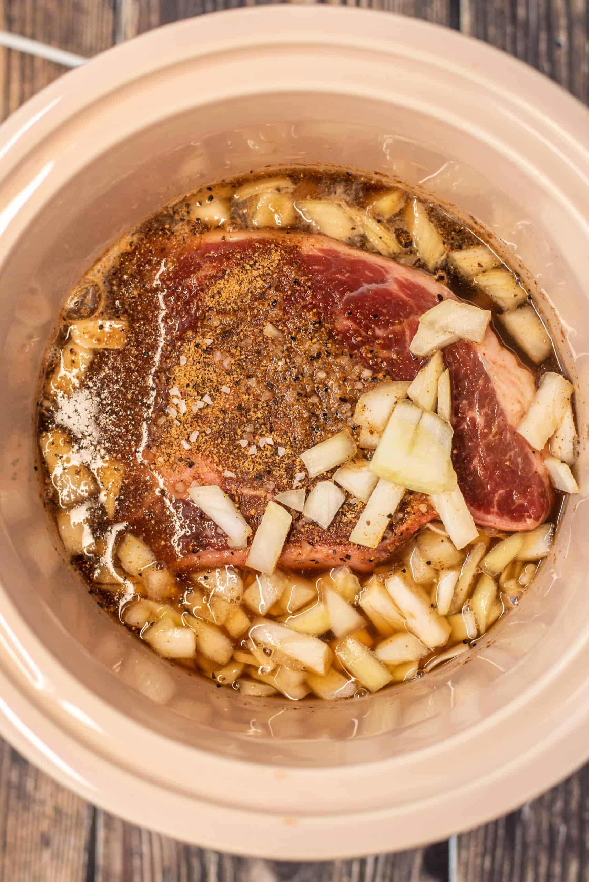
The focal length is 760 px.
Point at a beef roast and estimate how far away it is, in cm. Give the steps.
Position in the image: (313, 386)
Edges: (161, 330), (546, 478)
Size in the image = sqrt((546 - 161)**2 + (478 - 330)**2) = 412 px
True size ~ 15.6 cm
Depth = focal length * true size / size in the image = 760 * 15.6 / 412 = 28.8 cm
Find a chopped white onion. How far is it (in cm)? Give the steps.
Position in the image: (415, 451)
Edges: (395, 407), (435, 492)
Size in the image = sqrt((435 - 395)**2 + (492 - 407)**2) = 94 px
True size ~ 3.4 cm
Depth = focal length * true size / size in the image = 760 * 3.4 / 94 = 27.5 cm
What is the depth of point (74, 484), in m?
0.298
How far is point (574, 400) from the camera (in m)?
0.297
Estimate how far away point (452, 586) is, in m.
0.296
